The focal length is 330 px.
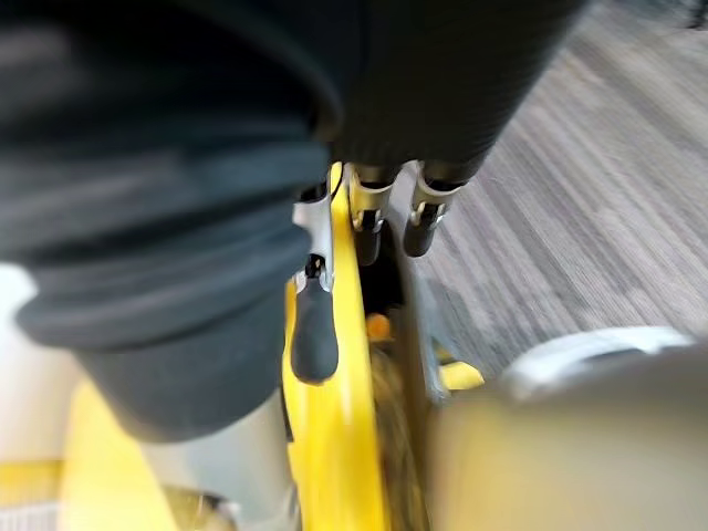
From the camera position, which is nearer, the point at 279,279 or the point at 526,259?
the point at 279,279

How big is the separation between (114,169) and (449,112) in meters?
0.06

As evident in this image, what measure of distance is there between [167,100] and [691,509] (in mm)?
137

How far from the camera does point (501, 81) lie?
6.0 cm

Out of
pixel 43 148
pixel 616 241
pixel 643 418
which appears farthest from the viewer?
pixel 616 241

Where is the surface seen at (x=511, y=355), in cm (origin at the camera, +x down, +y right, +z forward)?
(12.1, 26.4, 52.5)

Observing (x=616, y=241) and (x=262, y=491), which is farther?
(x=616, y=241)

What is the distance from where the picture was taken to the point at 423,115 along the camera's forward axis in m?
0.07

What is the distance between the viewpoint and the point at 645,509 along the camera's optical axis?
0.08m

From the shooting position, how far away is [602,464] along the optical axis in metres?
0.10

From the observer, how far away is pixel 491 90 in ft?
0.20

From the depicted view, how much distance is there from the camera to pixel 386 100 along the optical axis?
62 millimetres

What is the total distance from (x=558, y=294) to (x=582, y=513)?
504mm

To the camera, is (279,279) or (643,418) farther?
(643,418)

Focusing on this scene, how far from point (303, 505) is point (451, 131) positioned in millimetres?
176

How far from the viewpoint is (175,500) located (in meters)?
0.06

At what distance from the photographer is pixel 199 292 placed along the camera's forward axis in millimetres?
49

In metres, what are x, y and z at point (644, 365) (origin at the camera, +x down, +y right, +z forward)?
(0.026, 0.089, 0.098)

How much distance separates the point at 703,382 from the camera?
86 mm

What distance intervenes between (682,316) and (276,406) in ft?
1.99

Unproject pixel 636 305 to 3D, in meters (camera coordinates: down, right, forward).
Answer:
(0.039, 0.417, 0.473)

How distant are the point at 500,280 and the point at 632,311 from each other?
0.18m

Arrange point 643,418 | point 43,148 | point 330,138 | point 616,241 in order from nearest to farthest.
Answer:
point 43,148 < point 330,138 < point 643,418 < point 616,241
